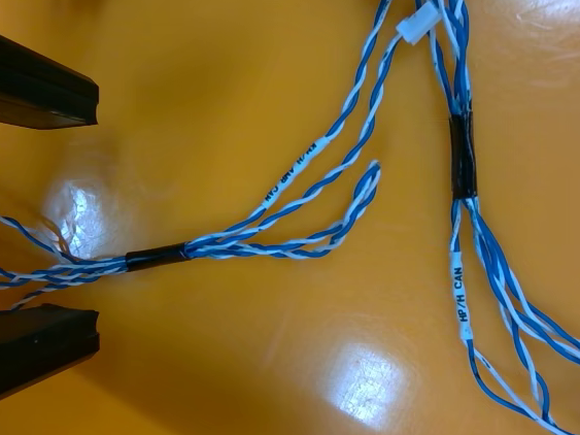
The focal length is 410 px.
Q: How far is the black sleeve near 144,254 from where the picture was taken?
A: Roughly 114 millimeters.
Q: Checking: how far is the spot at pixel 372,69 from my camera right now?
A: Roughly 95 millimeters.
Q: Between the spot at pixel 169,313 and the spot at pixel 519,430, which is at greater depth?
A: The spot at pixel 169,313.
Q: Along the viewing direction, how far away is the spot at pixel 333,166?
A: Roughly 100 millimeters.
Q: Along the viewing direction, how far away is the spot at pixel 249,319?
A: Roughly 110 millimeters.
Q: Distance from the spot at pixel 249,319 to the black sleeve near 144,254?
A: Roughly 35 millimeters.
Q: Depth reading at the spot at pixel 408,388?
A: Roughly 100 millimeters.
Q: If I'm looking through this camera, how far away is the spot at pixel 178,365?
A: Roughly 118 millimeters.
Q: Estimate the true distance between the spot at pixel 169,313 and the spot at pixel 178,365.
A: Roughly 15 millimeters.
